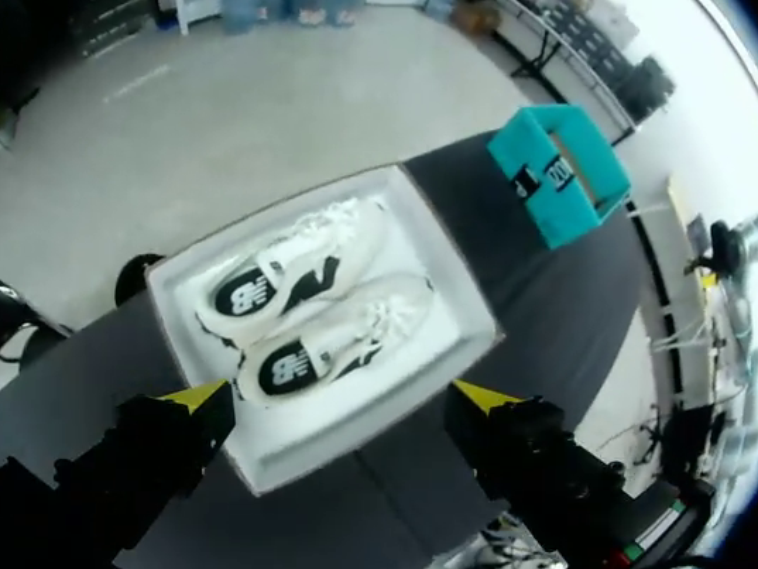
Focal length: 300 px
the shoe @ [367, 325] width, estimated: 3.0in
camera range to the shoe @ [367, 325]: 13.8in
